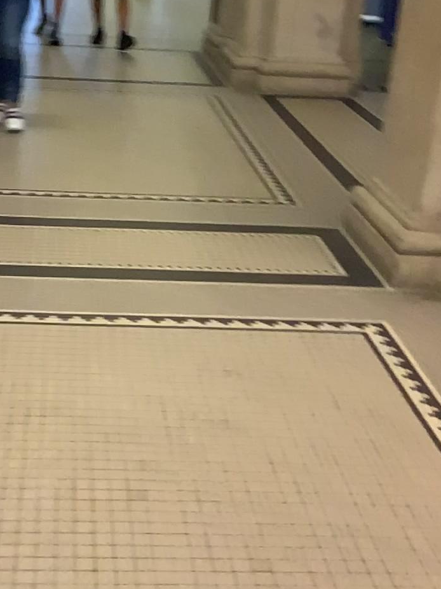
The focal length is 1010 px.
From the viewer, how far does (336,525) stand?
2519mm

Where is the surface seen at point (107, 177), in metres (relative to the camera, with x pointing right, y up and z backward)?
(-0.54, 0.56, -4.84)

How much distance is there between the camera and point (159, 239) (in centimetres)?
425

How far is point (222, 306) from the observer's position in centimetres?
371

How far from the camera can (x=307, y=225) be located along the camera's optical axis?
15.1 ft

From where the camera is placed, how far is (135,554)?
2331mm

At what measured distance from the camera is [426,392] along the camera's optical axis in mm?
3213

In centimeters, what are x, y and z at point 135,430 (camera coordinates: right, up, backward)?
(-23, -37, -284)

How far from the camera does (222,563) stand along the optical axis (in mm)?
2330

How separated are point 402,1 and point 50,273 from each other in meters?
1.75

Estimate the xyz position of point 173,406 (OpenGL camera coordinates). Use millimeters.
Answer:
(-136, -324, -2993)

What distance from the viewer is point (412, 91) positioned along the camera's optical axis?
13.2 ft

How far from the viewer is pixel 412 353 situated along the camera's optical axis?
11.4ft
